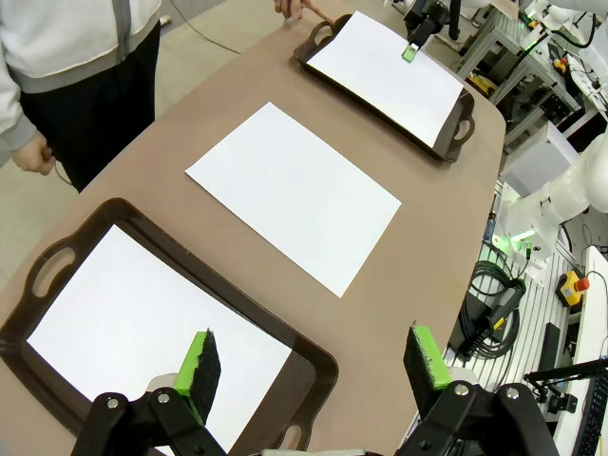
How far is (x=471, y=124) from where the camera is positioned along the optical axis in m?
0.681

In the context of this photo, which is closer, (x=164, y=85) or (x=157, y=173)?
(x=157, y=173)

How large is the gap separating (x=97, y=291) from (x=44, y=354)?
119 millimetres

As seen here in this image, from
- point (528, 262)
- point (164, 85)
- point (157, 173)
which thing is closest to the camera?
point (157, 173)

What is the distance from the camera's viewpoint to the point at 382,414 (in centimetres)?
43.5

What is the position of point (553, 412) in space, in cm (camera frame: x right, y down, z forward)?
(67.6, 49.2, 65.1)

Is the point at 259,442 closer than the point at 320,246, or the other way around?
the point at 259,442

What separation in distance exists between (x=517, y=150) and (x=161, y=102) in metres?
2.207

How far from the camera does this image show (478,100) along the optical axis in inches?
31.48

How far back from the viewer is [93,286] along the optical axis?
0.388 metres

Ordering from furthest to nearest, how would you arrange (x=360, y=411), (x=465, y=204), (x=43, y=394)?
(x=465, y=204) → (x=360, y=411) → (x=43, y=394)

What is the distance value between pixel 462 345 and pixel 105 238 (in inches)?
27.78

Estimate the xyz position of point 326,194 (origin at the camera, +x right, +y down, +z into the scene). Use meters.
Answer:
(0.037, -0.058, 0.544)

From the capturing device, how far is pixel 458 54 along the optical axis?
246.2cm

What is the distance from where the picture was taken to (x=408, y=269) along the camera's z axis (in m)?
0.535

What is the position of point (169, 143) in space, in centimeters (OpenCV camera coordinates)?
(-21.1, -13.7, 50.1)

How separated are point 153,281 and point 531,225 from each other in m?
0.859

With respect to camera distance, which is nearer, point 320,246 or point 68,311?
point 68,311

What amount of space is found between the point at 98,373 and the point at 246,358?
0.642 feet

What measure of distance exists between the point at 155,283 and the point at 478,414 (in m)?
0.412

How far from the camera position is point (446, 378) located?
101mm

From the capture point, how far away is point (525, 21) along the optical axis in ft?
6.157

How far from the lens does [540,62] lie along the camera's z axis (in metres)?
1.553
